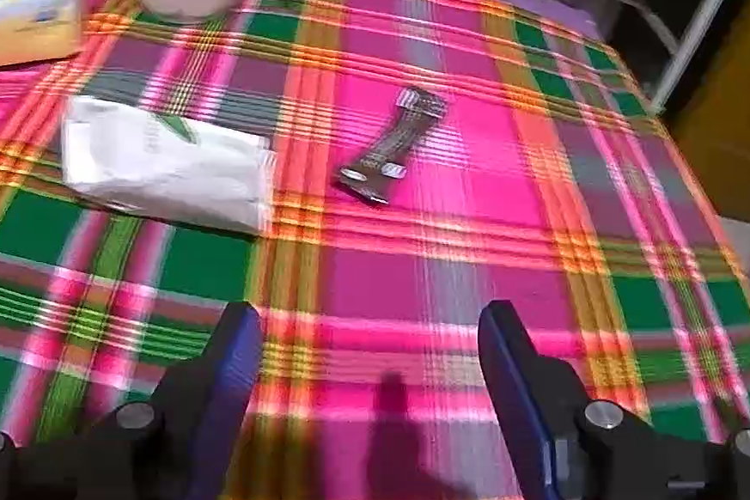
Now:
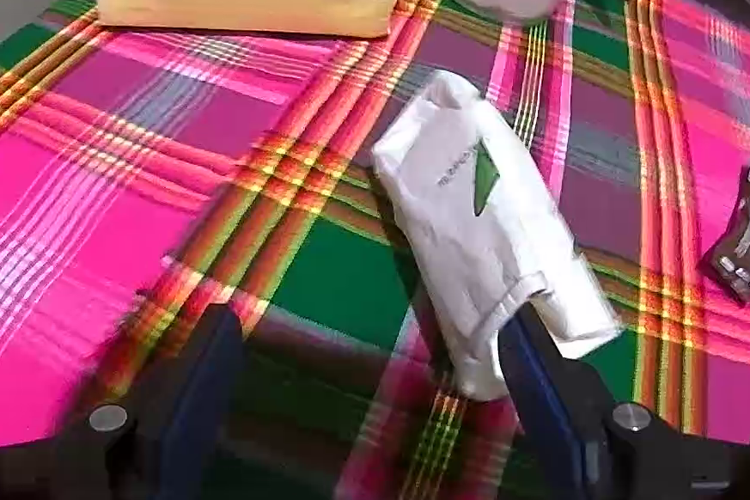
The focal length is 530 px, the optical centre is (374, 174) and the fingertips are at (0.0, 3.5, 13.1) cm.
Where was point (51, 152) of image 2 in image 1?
out of view
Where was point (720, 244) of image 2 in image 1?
[351, 160]
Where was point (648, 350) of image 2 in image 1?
[268, 250]
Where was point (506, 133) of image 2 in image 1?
[139, 112]
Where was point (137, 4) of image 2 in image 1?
out of view
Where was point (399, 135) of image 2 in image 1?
[71, 125]
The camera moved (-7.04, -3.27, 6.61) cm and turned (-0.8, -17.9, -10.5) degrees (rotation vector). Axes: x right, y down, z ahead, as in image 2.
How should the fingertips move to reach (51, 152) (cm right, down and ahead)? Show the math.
In image 1: out of view, so can't triangulate
Depth by eye ≈ 16.3 cm
Right of the camera ≈ -11.5 cm
Down from the camera ≈ -0.8 cm
Offset = (right, down, depth) - fingertips = (-11.5, -0.8, 16.3) - (0.0, 3.5, 13.1) = (-11.5, -4.3, 3.2) cm
Between the fingers? no
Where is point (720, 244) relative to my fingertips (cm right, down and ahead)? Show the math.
In image 1: (351, 160)
Lens distortion: too large to triangulate
Depth by eye ≈ 17.7 cm
Right of the camera ≈ 13.8 cm
Down from the camera ≈ 2.8 cm
Offset = (right, down, depth) - fingertips = (13.8, 2.8, 17.7) - (0.0, 3.5, 13.1) = (13.8, -0.7, 4.6) cm
Between the fingers? no
